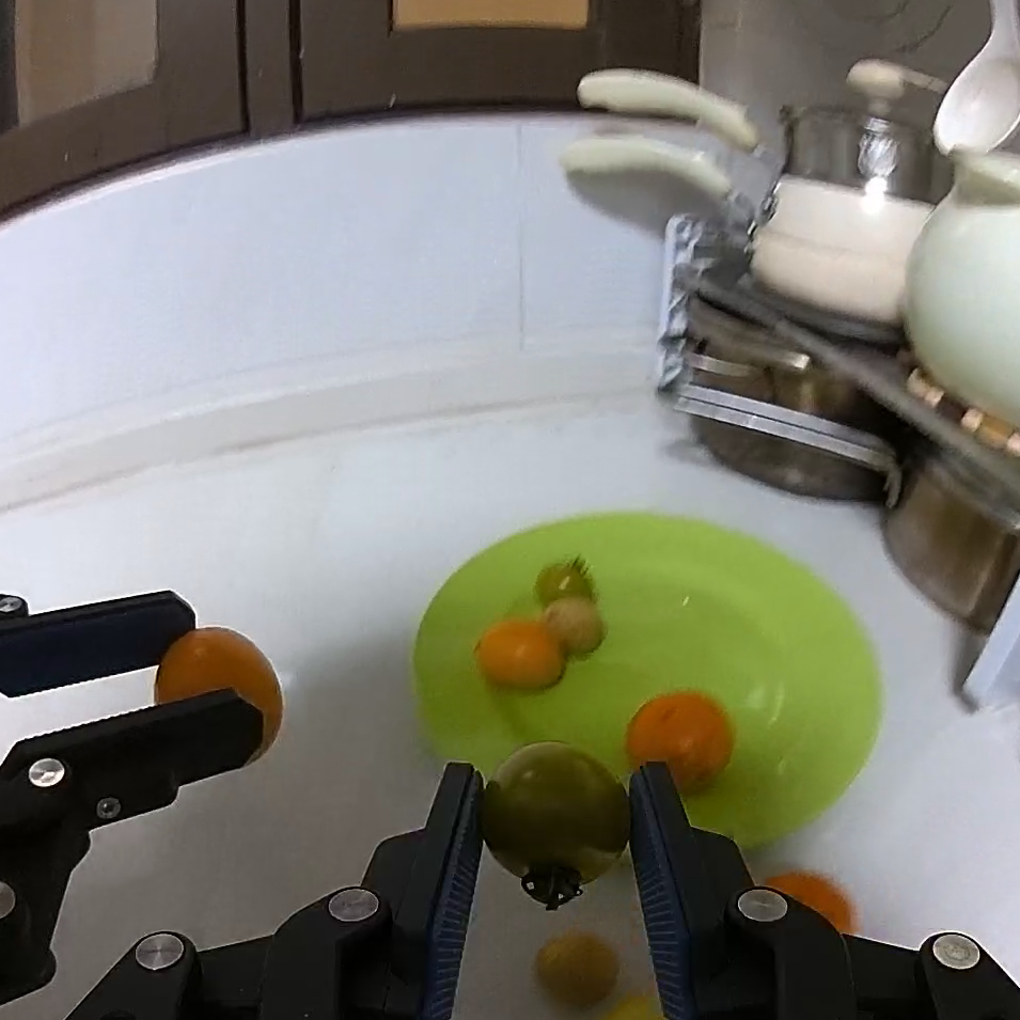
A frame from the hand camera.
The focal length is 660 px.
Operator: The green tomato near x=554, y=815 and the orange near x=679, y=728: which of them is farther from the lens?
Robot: the orange
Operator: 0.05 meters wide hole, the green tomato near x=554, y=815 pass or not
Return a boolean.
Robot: true
